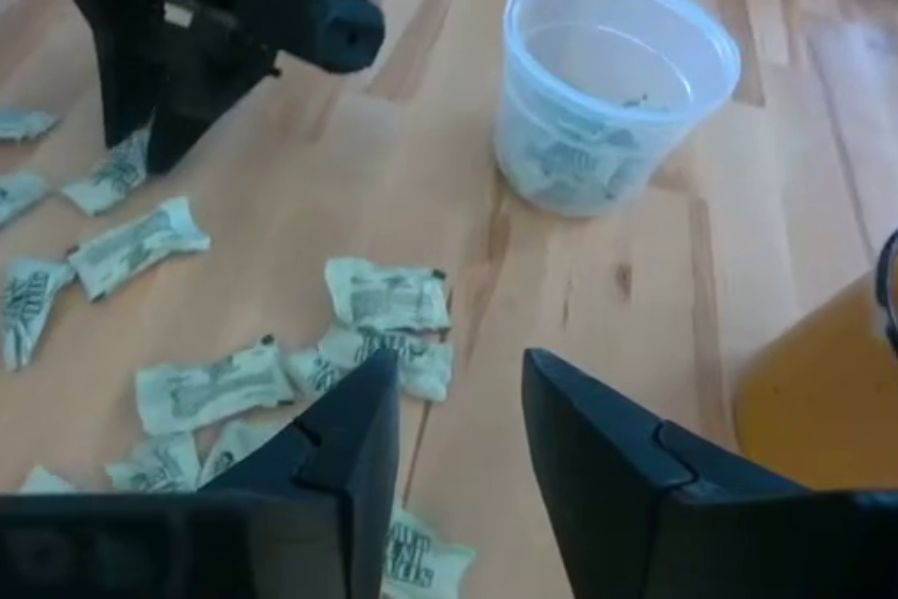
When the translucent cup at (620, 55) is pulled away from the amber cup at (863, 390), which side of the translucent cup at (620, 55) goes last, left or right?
right
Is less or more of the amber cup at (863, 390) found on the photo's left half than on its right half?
less
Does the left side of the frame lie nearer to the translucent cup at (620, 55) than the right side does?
no
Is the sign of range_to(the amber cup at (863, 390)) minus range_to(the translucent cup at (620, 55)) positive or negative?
negative
